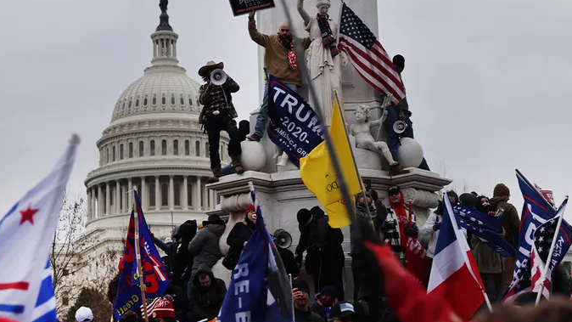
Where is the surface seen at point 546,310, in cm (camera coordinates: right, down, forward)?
(70, 40, 325)

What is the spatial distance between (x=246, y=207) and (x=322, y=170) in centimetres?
544

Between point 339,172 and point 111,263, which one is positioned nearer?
point 339,172

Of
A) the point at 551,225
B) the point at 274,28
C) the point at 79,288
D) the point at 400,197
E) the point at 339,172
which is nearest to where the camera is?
the point at 339,172

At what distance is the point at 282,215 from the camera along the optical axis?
18.0m

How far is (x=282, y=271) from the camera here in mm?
8423

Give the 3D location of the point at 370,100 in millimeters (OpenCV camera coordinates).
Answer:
(1286, -917, 18338)

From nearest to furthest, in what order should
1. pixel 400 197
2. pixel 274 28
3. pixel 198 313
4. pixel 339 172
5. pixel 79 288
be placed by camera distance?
1. pixel 339 172
2. pixel 198 313
3. pixel 400 197
4. pixel 274 28
5. pixel 79 288

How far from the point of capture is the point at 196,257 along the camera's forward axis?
16.3 meters

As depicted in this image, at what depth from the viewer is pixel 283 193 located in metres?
18.0

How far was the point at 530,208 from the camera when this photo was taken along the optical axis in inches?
440

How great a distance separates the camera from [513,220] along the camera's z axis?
14.6 m

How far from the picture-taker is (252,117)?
19032 mm

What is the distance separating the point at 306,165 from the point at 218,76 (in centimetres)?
519

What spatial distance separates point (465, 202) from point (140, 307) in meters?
4.04

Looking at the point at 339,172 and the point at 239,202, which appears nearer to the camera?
the point at 339,172

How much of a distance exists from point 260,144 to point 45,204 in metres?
12.8

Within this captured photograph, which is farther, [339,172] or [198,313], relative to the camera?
[198,313]

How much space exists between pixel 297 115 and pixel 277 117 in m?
0.63

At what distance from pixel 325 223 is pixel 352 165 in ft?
14.4

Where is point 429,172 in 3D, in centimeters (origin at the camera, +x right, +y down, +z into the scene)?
(215, 18, 1807)

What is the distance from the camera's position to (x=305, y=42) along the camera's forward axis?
17.8 metres

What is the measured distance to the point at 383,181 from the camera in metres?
17.8
